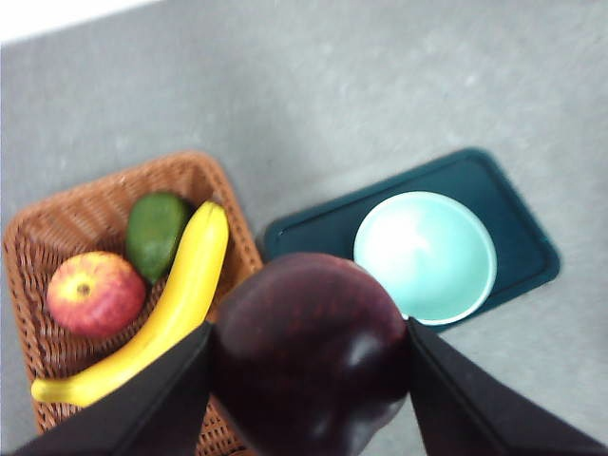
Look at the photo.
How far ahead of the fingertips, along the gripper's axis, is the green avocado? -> 24.5 cm
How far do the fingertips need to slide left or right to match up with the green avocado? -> left by 13.7 cm
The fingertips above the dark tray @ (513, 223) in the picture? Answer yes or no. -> no
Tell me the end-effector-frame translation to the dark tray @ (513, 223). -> right by 21.0 cm, down by 8.2 cm, forward by 32.0 cm
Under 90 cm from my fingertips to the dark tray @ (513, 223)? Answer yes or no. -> yes
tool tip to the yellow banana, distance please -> 27.2 cm
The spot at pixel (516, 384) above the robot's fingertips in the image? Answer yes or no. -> no
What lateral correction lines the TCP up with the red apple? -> left by 17.1 cm
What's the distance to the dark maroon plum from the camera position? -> 9.6 cm
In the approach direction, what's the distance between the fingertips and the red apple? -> 19.8 cm
